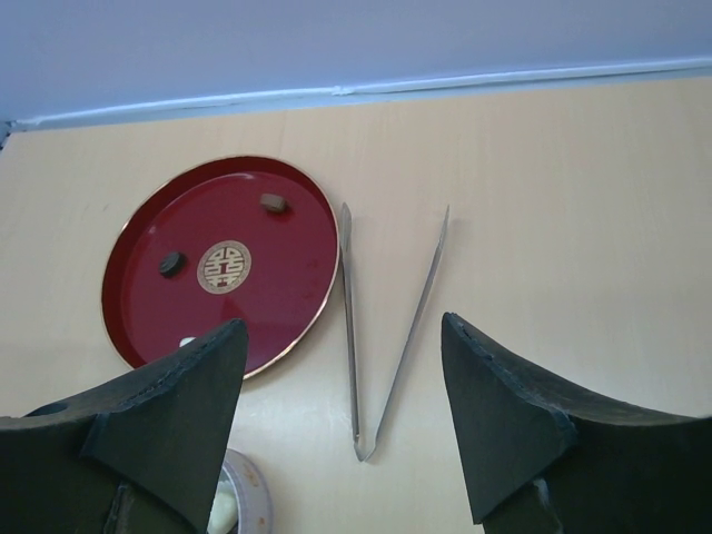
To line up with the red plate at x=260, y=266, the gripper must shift left.
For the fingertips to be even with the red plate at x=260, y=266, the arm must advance 25.7 centimeters.
